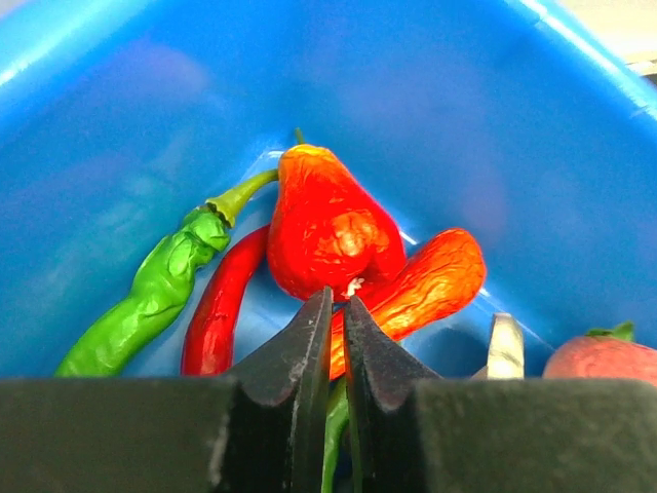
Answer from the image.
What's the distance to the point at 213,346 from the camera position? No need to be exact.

0.18 m from the camera.

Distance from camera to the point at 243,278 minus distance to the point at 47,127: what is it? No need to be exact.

It's 0.10 m deeper.

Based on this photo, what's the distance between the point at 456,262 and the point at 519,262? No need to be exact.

0.04 m or so.

